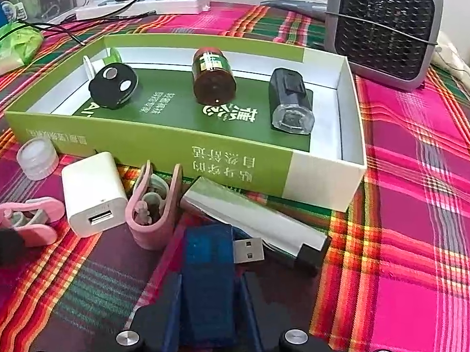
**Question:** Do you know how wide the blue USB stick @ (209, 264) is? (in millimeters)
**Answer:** 21 mm wide.

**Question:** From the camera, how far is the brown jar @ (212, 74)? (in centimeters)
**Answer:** 19.3 cm, roughly.

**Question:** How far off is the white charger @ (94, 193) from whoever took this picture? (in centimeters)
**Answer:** Estimated at 13.9 cm.

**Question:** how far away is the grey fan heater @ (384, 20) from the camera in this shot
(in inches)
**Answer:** Somewhere near 7.7 in.

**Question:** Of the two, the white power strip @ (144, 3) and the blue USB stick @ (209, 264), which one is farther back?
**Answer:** the white power strip

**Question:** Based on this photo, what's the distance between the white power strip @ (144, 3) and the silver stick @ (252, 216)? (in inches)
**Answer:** About 18.0 in.

